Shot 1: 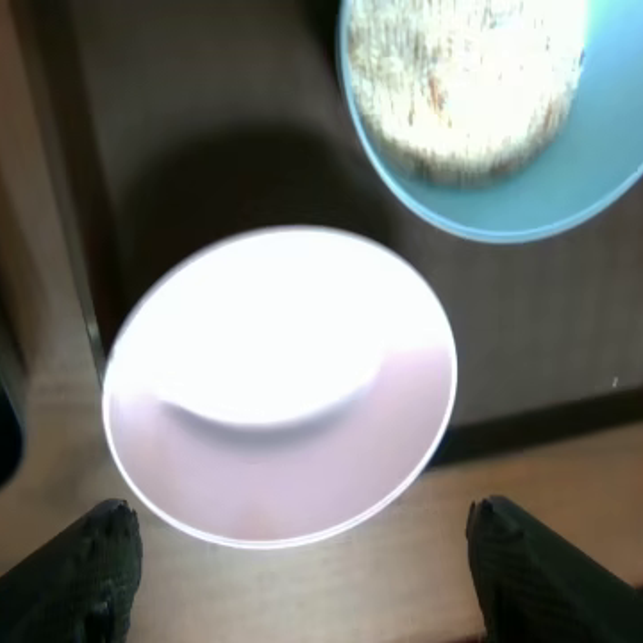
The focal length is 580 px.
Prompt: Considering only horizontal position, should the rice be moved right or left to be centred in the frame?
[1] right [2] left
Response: 2

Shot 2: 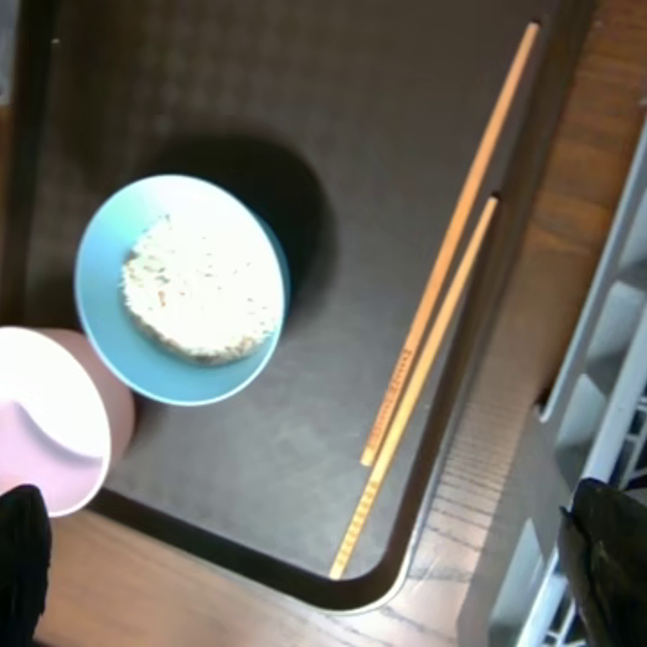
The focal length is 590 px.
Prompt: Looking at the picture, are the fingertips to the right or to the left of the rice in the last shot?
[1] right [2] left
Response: 1

